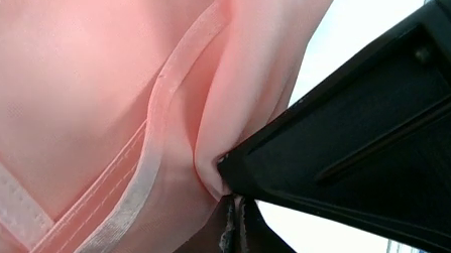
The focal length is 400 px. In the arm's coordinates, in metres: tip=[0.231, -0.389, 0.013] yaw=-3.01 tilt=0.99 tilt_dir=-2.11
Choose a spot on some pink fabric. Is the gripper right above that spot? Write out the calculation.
Pink fabric: at (99, 49)
Where the gripper would land: (219, 197)
Gap right in the picture ≈ -0.046 m
Gap up in the picture ≈ 0.054 m
Picture right, in the arm's axes = (cos(yaw), sin(yaw)) = (cos(-3.01), sin(-3.01)) = (-0.991, -0.131)
Picture up, in the arm's axes = (-sin(yaw), cos(yaw)) = (0.131, -0.991)
Move = gap right × picture right + gap up × picture up = -0.046 × (-0.991, -0.131) + 0.054 × (0.131, -0.991) = (0.053, -0.047) m
Target = tip + move = (0.231, -0.389) + (0.053, -0.047) = (0.284, -0.436) m
Length of the move = √(0.053² + (-0.047)²) = 0.071 m
Lined up (within 0.02 m)? 0.071 ≥ 0.02, so no
